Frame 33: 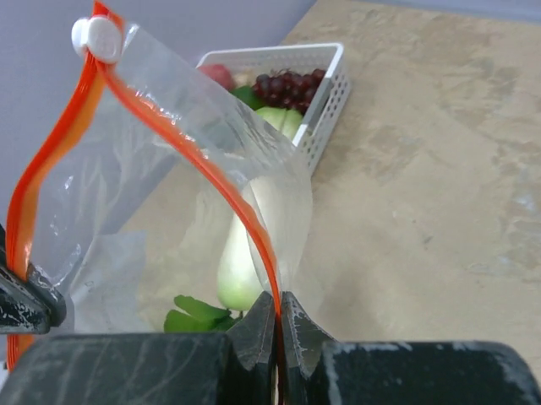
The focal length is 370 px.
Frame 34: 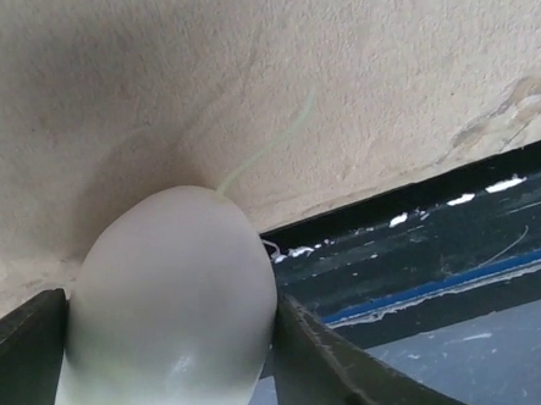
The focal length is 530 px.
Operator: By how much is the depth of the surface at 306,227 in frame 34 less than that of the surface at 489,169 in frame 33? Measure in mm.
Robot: 242 millimeters
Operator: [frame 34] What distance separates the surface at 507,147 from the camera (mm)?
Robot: 166 millimeters
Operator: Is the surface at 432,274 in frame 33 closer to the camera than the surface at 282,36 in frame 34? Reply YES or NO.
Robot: NO
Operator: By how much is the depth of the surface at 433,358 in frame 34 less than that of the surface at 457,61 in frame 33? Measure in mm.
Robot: 196 millimeters
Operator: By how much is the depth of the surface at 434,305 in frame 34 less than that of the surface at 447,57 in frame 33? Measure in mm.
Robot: 278 millimeters
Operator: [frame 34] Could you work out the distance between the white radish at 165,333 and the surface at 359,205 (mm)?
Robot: 81 millimeters
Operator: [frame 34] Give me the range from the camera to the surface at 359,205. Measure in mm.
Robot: 173 millimeters
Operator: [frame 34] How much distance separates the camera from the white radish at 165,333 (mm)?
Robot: 117 millimeters
